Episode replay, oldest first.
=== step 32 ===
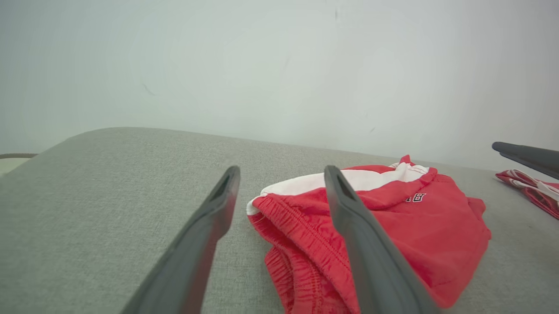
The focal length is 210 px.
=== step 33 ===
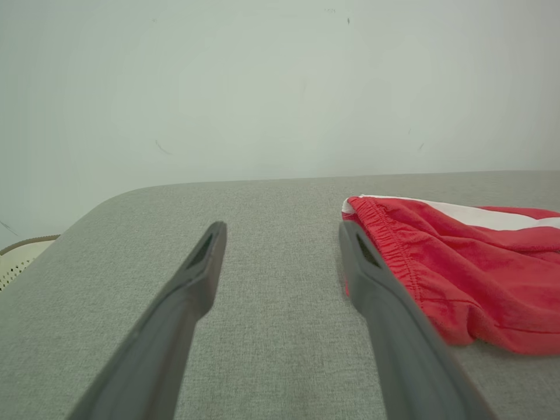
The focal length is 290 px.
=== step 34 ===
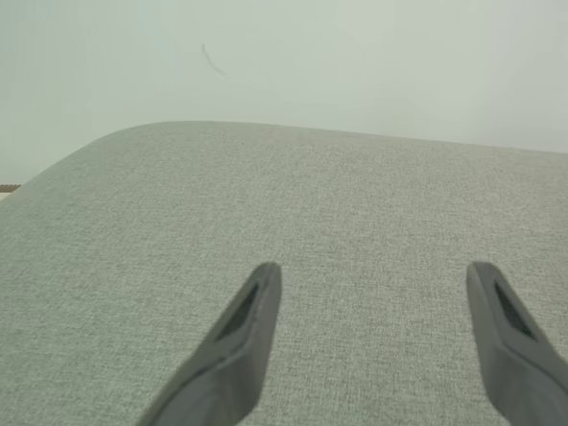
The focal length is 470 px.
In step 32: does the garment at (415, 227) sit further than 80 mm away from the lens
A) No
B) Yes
B
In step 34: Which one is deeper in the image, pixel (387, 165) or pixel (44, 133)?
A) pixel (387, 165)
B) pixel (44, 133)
B
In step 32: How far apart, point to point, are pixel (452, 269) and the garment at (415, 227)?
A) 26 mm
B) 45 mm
B
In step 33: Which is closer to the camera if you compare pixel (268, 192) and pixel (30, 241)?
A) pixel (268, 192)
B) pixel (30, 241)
A
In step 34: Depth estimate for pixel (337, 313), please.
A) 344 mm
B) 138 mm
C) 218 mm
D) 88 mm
C
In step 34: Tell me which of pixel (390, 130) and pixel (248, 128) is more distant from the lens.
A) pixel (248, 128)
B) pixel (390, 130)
B
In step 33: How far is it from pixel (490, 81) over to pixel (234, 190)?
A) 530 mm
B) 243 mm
A
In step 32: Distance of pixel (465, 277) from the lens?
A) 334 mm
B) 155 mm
B
